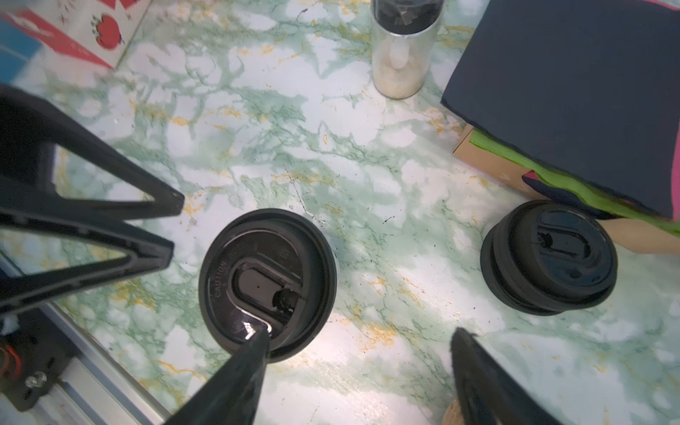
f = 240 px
[request] Self-check: in my camera frame, up or down to aim at the top lid near (404, 16)?
[reply] Up
[request] Side of the top lid near (404, 16) with respect to the end effector: left or right?
[reply] Right
[request] Determine the lateral and vertical displacement of the end effector required to align it with the brown box near (508, 173) in the gripper's own frame. [inches]
[reply] Right 5.9 inches, then up 0.3 inches
[request] Does the black sip lid near (267, 282) lie on the left-hand or right-hand side of the gripper?
[reply] Left
[request] Project the fingertip-to-top lid near (404, 16) vector onto the approach axis: how long is it (inches)?
[reply] ~6.6 inches
[request] With 3.1 inches more along my pointing direction, would I still be short of the brown box near (508, 173)? Answer yes or no.
[reply] Yes
[request] With 0.83 inches more along my pointing direction, would I still be short of the black sip lid near (267, 282)? Answer yes or no.
[reply] Yes
